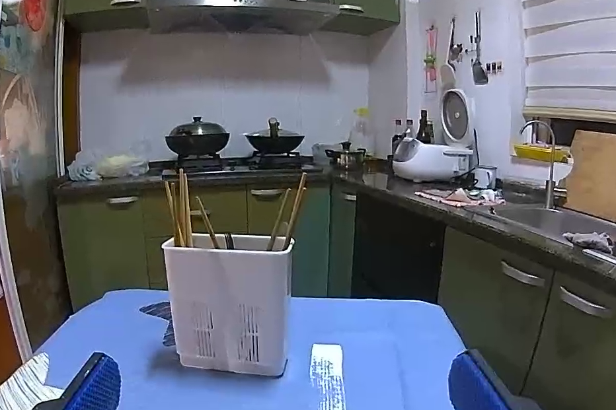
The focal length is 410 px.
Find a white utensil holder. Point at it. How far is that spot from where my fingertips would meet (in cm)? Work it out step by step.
Where the fingertips would meet: pixel (283, 358), depth ≈ 12.9 cm
White utensil holder: pixel (229, 298), depth ≈ 44.8 cm
Forward = object depth − fingertip depth = 44.8 − 12.9 = 31.9 cm
Right of the fingertips ≈ -5.7 cm
Down from the fingertips ≈ 2.1 cm
Straight-line distance = √(forward² + right² + down²) = √(31.9² + (-5.7)² + 2.1²) = 32.5 cm
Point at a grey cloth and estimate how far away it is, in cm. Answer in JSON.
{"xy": [585, 241], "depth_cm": 67.4}
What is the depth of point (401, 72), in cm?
200.1
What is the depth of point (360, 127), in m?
2.379
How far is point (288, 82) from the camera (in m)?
2.264
